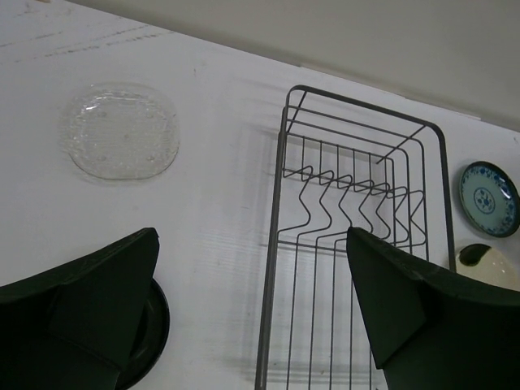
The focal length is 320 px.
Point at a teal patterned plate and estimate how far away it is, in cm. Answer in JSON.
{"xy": [490, 199], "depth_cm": 61.6}
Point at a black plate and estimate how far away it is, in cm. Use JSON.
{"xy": [154, 325], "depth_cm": 38.2}
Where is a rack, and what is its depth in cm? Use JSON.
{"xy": [358, 162], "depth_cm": 54.7}
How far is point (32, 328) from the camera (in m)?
0.07
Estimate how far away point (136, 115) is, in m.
0.45
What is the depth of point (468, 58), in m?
0.53
